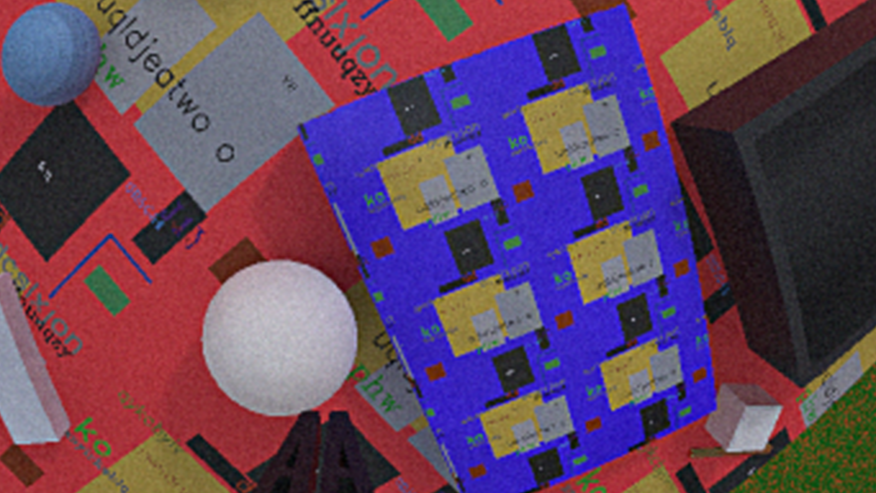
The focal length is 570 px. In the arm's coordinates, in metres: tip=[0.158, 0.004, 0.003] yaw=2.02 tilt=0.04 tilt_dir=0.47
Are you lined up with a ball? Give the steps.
Ball: at (278, 337)
Going straight down, the gripper lands at: (336, 327)
Gap right in the image ≈ -0.018 m
Gap up in the image ≈ 0.001 m
Image right, in the arm's axes = (cos(yaw), sin(yaw)) = (cos(2.02), sin(2.02)) = (-0.434, 0.901)
Image up, in the arm's axes = (-sin(yaw), cos(yaw)) = (-0.901, -0.434)
Move = gap right · image right + gap up · image up = -0.018 · (-0.434, 0.901) + 0.001 · (-0.901, -0.434) = (0.007, -0.017) m
New position = tip + move = (0.158, 0.004) + (0.007, -0.017) = (0.165, -0.013) m
Distance to move = √(0.007² + (-0.017)²) = 0.018 m
Lined up (within 0.02 m)? 0.018 < 0.02, so yes
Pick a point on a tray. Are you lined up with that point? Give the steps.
Tray: at (851, 168)
Going straight down, the gripper lands at: (336, 327)
Gap right in the image ≈ 0.254 m
Gap up in the image ≈ 0.057 m
Image right, in the arm's axes = (cos(yaw), sin(yaw)) = (cos(2.02), sin(2.02)) = (-0.434, 0.901)
Image up, in the arm's axes = (-sin(yaw), cos(yaw)) = (-0.901, -0.434)
Move = gap right · image right + gap up · image up = 0.254 · (-0.434, 0.901) + 0.057 · (-0.901, -0.434) = (-0.162, 0.204) m
New position = tip + move = (0.158, 0.004) + (-0.162, 0.204) = (-0.004, 0.208) m
Distance to move = √((-0.162)² + 0.204²) = 0.260 m
Lined up (within 0.02 m)? 0.260 ≥ 0.02, so no
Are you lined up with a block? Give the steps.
Block: at (11, 360)
Going straight down, the gripper lands at: (336, 327)
Gap right in the image ≈ -0.154 m
Gap up in the image ≈ -0.032 m
Image right, in the arm's axes = (cos(yaw), sin(yaw)) = (cos(2.02), sin(2.02)) = (-0.434, 0.901)
Image up, in the arm's axes = (-sin(yaw), cos(yaw)) = (-0.901, -0.434)
Move = gap right · image right + gap up · image up = -0.154 · (-0.434, 0.901) + (-0.032) · (-0.901, -0.434) = (0.096, -0.125) m
New position = tip + move = (0.158, 0.004) + (0.096, -0.125) = (0.254, -0.121) m
Distance to move = √(0.096² + (-0.125)²) = 0.158 m
Lined up (within 0.02 m)? 0.158 ≥ 0.02, so no
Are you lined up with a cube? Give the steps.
Cube: at (743, 417)
Going straight down, the gripper lands at: (336, 327)
Gap right in the image ≈ 0.189 m
Gap up in the image ≈ -0.062 m
Image right, in the arm's axes = (cos(yaw), sin(yaw)) = (cos(2.02), sin(2.02)) = (-0.434, 0.901)
Image up, in the arm's axes = (-sin(yaw), cos(yaw)) = (-0.901, -0.434)
Move = gap right · image right + gap up · image up = 0.189 · (-0.434, 0.901) + (-0.062) · (-0.901, -0.434) = (-0.026, 0.197) m
New position = tip + move = (0.158, 0.004) + (-0.026, 0.197) = (0.132, 0.201) m
Distance to move = √((-0.026)² + 0.197²) = 0.199 m
Lined up (within 0.02 m)? 0.199 ≥ 0.02, so no
